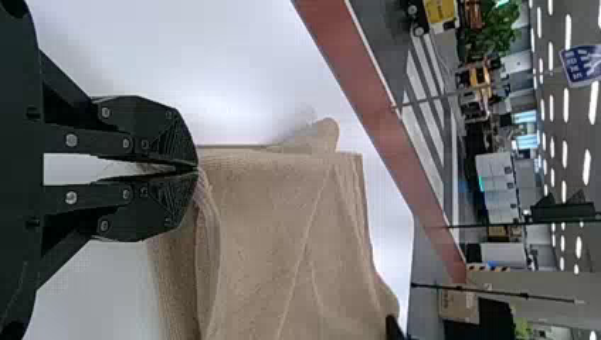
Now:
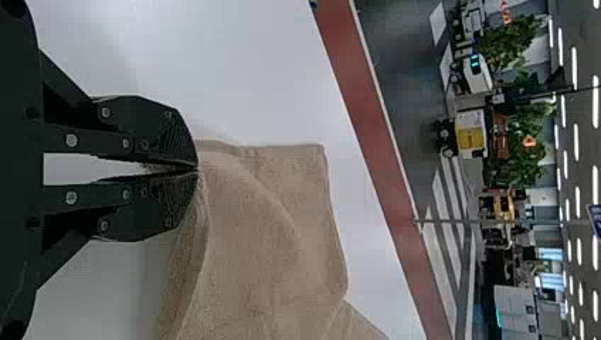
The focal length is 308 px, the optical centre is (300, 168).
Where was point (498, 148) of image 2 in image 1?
[470, 17]
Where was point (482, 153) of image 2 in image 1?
[454, 24]
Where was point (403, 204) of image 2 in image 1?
[378, 93]
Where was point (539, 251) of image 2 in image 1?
[515, 116]
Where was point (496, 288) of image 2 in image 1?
[477, 157]
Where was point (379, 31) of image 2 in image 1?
out of view
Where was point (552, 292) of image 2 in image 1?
[527, 152]
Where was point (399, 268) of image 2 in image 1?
[361, 130]
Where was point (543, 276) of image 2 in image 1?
[519, 139]
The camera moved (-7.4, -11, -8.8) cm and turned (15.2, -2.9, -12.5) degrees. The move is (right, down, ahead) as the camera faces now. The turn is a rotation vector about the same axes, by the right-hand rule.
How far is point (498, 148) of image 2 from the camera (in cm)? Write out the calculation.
Match in image 1: (470, 17)
Lens distortion: small
With the camera's turn undone = (470, 17) rotated by (-15.2, 2.9, 12.5) degrees = (497, 144)
Parallax in y = 144 - 148 = -4 px, too small to triangulate
Depth by eye: about 940.5 cm
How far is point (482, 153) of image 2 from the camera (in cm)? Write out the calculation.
Match in image 1: (454, 24)
Lens distortion: small
With the camera's turn undone = (454, 24) rotated by (-15.2, 2.9, 12.5) degrees = (480, 147)
Parallax in y = 147 - 153 = -6 px, too small to triangulate
Depth by eye: about 492.5 cm
